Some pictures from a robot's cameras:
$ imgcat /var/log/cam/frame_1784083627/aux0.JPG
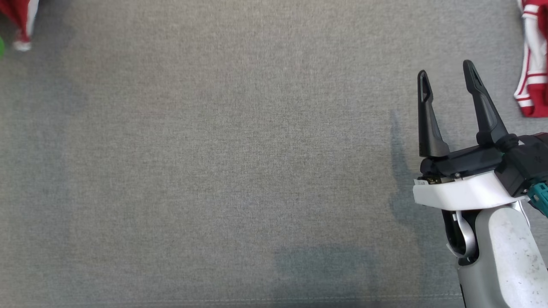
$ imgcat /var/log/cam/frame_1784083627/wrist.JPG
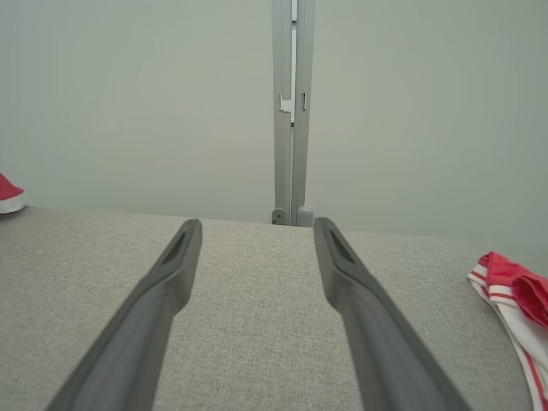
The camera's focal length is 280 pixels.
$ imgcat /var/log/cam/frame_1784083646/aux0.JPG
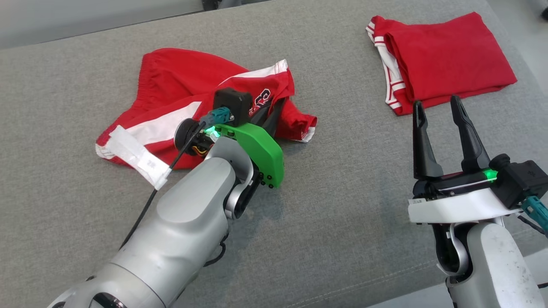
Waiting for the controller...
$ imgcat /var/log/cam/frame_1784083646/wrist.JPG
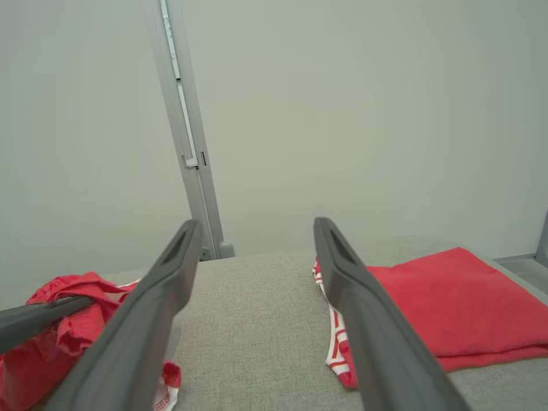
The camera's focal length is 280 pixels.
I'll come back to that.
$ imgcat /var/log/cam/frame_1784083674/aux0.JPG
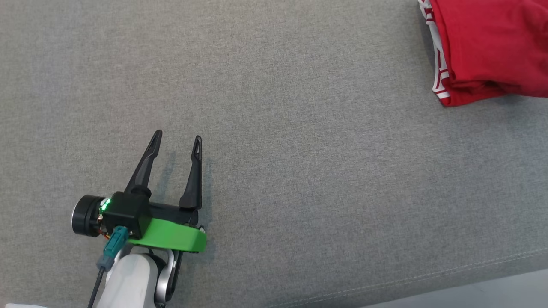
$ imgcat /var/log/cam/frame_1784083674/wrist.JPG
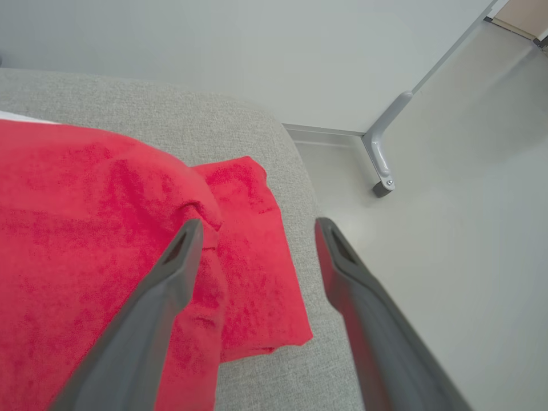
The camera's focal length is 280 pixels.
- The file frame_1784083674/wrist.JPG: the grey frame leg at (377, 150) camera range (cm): 87
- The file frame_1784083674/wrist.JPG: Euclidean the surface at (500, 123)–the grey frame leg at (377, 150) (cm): 121
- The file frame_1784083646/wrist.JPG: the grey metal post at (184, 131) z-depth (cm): 65
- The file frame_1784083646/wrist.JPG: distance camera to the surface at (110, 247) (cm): 71
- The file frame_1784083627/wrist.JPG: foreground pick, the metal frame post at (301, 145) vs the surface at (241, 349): surface at (241, 349)
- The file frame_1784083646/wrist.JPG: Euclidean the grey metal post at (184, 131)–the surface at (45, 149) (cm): 34
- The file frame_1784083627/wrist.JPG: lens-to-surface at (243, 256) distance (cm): 30
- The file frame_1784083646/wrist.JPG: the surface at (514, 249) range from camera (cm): 84
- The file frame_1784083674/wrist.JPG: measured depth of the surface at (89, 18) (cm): 42
